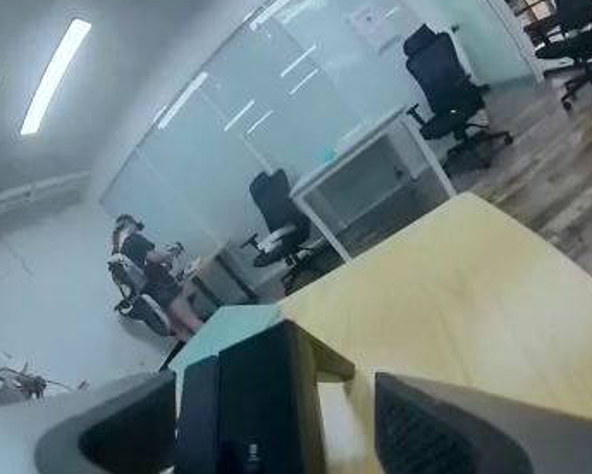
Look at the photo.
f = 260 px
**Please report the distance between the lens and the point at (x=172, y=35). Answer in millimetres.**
2350 millimetres

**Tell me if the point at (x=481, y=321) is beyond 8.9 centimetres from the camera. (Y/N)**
Y

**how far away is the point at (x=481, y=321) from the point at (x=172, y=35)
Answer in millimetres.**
3540 millimetres

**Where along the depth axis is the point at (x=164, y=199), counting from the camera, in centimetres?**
302.9 centimetres

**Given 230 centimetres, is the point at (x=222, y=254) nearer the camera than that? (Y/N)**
N

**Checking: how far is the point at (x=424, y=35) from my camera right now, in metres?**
1.807 metres

